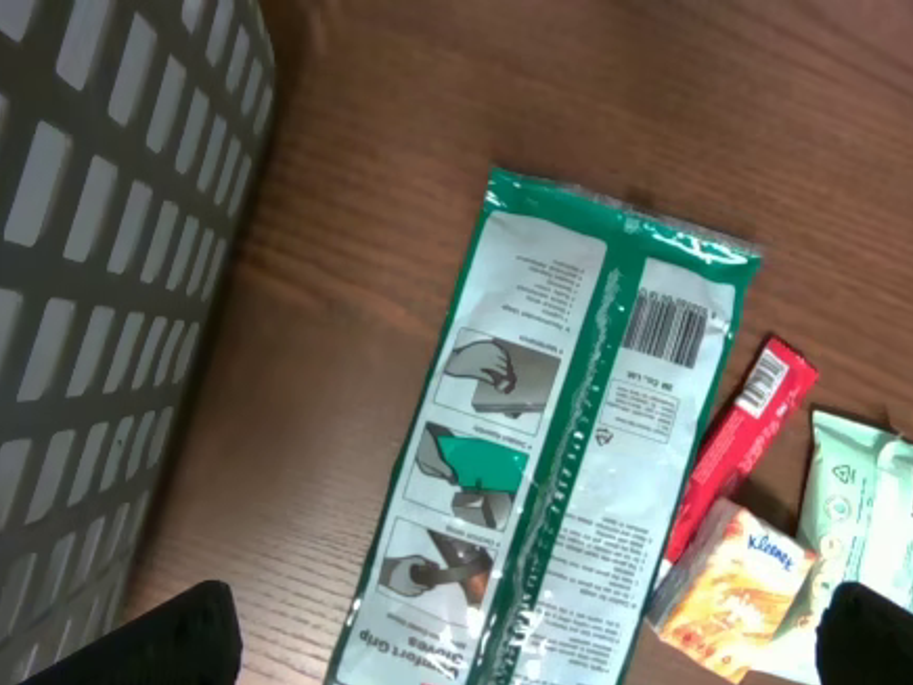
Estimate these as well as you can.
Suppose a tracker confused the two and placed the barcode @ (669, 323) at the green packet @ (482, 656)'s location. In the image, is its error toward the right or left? left
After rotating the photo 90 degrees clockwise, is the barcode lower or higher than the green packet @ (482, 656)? lower
